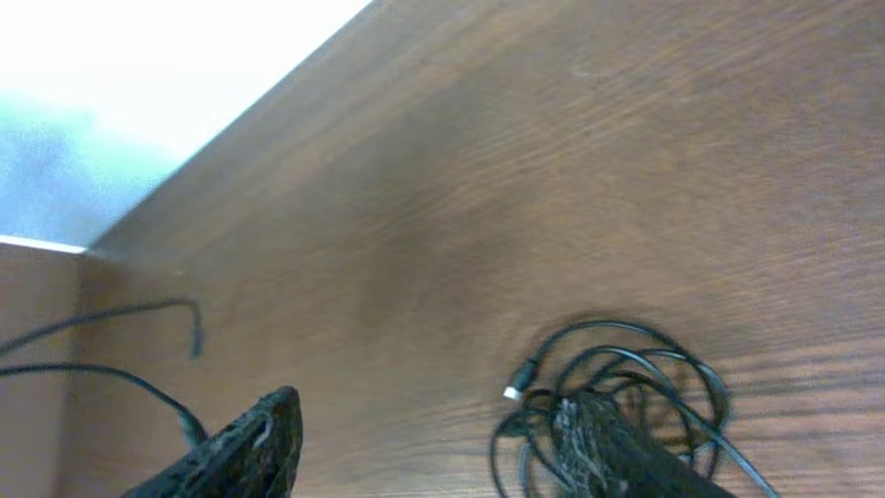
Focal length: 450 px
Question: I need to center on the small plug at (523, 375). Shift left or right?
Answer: right

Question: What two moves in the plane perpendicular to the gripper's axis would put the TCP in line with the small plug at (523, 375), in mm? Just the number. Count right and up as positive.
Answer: [49, -107]

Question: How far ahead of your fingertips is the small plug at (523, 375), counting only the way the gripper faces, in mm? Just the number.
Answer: 139

